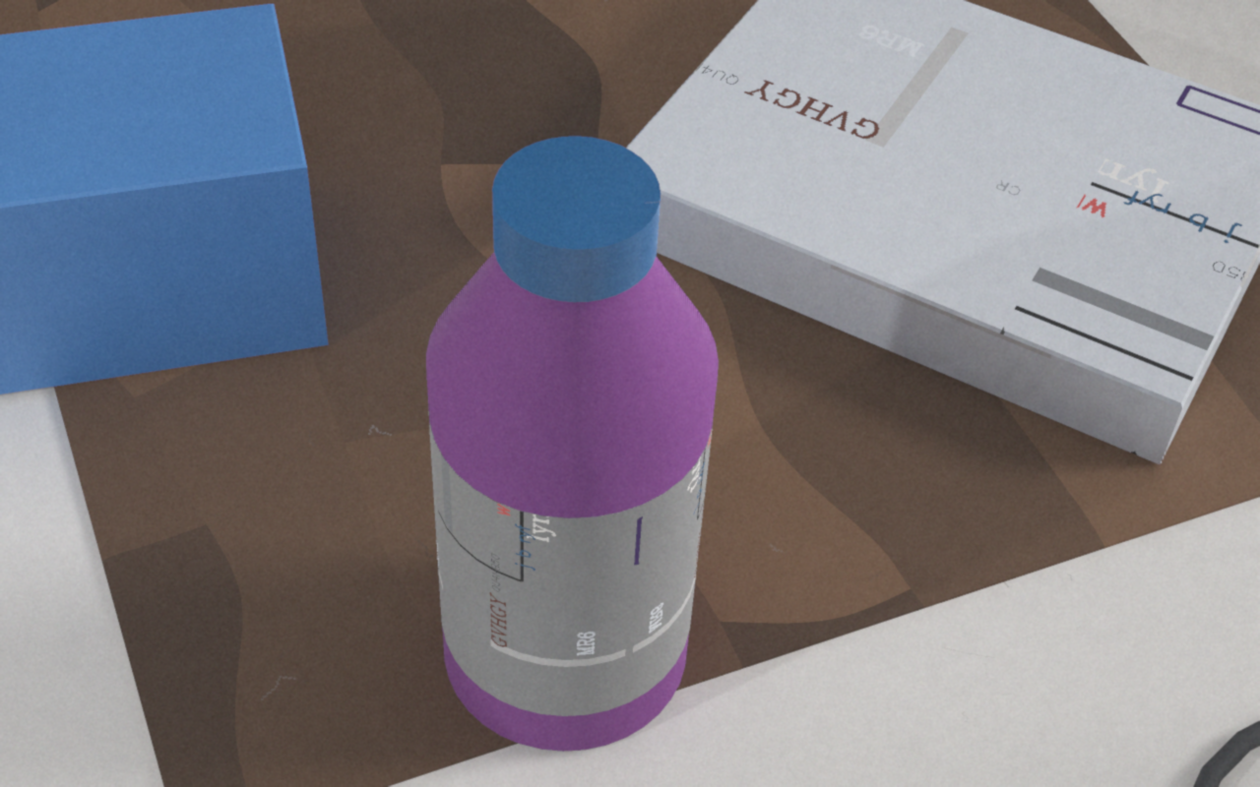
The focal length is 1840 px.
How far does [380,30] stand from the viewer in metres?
0.59

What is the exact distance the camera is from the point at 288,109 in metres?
0.46

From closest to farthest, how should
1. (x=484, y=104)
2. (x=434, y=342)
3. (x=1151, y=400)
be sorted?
(x=434, y=342)
(x=1151, y=400)
(x=484, y=104)

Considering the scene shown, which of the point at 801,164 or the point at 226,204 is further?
the point at 801,164

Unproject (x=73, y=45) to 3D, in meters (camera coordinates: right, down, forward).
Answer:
(-0.143, -0.090, 0.475)

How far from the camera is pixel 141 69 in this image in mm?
470

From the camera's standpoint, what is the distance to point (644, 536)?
36.4 cm

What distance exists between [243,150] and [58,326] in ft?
0.22

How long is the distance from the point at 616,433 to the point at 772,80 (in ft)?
0.75

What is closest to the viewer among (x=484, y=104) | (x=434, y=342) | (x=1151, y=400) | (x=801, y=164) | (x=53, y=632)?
(x=434, y=342)

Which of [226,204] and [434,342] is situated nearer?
[434,342]

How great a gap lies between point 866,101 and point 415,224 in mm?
136

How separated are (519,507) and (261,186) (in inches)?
5.47

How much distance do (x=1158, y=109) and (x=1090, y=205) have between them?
0.166 ft

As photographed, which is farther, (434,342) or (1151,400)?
(1151,400)

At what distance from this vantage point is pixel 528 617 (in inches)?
14.92

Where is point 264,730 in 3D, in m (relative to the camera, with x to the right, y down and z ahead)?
(-0.083, 0.076, 0.417)

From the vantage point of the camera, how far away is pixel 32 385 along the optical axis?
48.0 cm

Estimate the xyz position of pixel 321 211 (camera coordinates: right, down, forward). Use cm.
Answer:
(-8.9, -5.3, 53.2)

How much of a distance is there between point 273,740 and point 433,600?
0.05 metres

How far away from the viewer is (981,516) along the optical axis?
1.530 ft

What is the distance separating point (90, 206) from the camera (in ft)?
1.45

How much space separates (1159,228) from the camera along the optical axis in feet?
1.66
